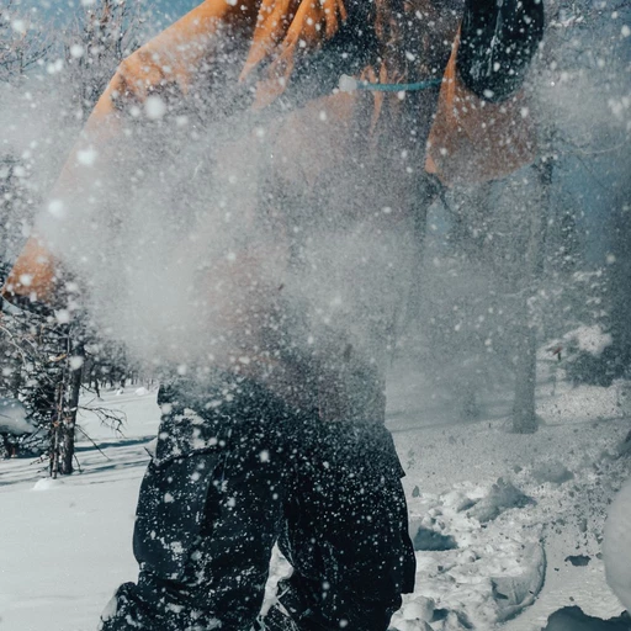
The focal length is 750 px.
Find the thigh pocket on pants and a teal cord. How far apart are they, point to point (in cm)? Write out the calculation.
Thigh pocket on pants: at (173, 513), depth ≈ 122.4 cm
Teal cord: at (397, 86), depth ≈ 134.5 cm
Offset across the image ≈ 82.4 cm
Depth offset = 134.5 - 122.4 = 12.1 cm
Straight-line distance = √(offset across the image² + depth offset²) = √(82.4² + 12.1²) = 83.3 cm
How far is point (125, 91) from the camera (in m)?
1.267
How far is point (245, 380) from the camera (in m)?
1.310
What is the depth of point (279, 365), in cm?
132.2
